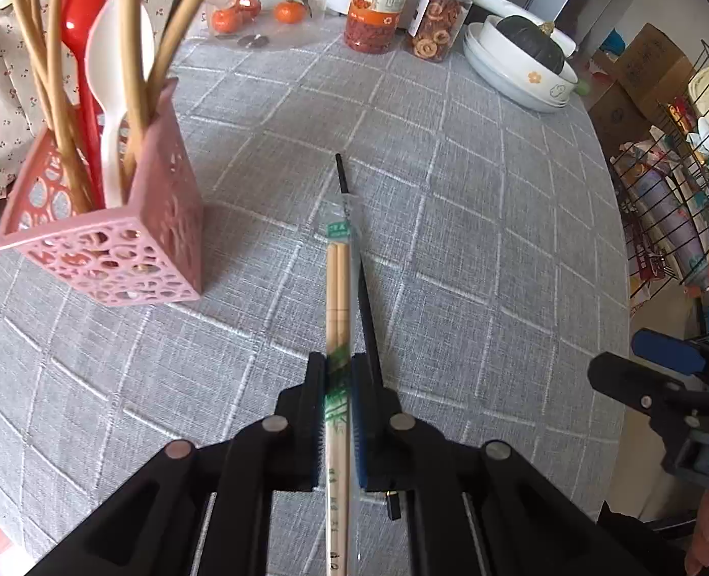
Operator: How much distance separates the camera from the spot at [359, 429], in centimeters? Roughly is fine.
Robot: Approximately 8 centimetres.
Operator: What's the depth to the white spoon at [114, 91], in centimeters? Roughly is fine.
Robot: Approximately 8 centimetres.
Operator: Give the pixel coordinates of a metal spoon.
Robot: No metal spoon visible.
